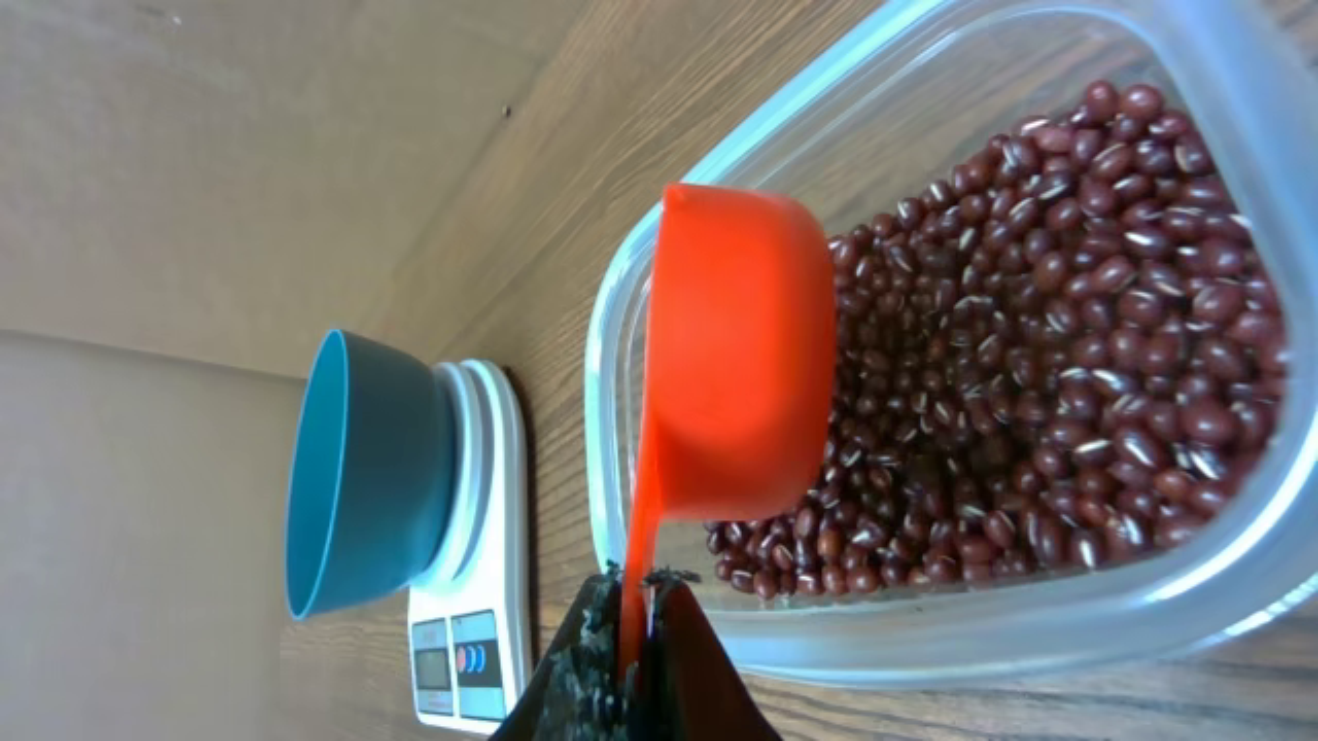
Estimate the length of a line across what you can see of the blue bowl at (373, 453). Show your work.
Actual size ~ 14.0 cm
Opposite edges: (362, 603), (382, 344)
Size in the image = sqrt((382 - 362)**2 + (603 - 344)**2) = 260 px
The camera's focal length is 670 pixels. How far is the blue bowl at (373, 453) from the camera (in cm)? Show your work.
Depth = focal length * actual size / size in the image = 670 * 14.0 / 260 = 36.1 cm
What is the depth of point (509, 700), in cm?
33.3
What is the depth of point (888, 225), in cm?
16.7
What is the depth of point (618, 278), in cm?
19.4
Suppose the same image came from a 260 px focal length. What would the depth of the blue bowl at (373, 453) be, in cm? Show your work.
Depth = focal length * actual size / size in the image = 260 * 14.0 / 260 = 14.0 cm
